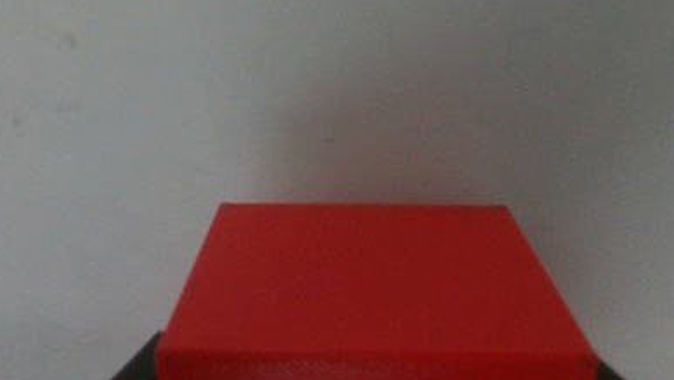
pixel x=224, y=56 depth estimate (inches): 5.7
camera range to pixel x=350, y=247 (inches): 4.7
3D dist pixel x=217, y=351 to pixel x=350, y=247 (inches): 1.4
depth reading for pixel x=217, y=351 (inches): 3.6
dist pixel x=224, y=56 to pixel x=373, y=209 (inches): 1.6
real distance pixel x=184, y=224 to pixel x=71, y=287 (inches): 1.2
